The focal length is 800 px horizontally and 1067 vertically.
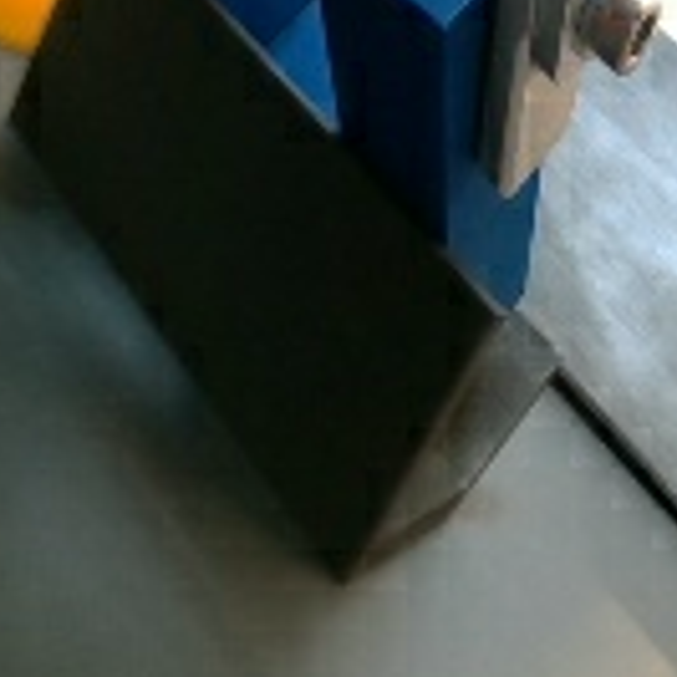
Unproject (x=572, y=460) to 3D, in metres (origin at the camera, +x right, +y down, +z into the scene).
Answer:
(0.090, 0.035, 0.306)

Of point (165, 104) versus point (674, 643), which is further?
point (674, 643)

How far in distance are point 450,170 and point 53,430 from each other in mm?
71

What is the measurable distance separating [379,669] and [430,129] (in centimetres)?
7.0

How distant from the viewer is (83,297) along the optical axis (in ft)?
0.537

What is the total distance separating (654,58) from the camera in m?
0.446

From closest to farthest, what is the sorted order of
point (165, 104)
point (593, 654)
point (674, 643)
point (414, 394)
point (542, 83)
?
point (542, 83) → point (414, 394) → point (165, 104) → point (593, 654) → point (674, 643)

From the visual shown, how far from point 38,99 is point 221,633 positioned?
0.114 meters

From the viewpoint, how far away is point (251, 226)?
0.162m

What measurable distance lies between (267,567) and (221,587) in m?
0.013

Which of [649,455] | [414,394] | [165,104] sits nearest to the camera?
[414,394]

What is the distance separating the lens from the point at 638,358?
14.35 inches

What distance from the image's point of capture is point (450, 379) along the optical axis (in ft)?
0.467

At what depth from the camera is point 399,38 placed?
0.118m

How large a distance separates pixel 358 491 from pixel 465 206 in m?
0.044

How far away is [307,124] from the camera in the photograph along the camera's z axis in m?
0.155

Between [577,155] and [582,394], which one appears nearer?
[582,394]

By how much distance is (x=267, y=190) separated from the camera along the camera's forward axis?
16.0 cm

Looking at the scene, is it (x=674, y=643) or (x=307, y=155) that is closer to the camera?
(x=307, y=155)

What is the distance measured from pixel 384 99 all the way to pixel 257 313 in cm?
4.6

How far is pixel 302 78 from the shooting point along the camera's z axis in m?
0.193

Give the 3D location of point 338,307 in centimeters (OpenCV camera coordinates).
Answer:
(0.0, -0.5, 15.3)

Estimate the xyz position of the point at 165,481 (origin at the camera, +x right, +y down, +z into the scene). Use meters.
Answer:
(-0.029, 0.018, 0.141)
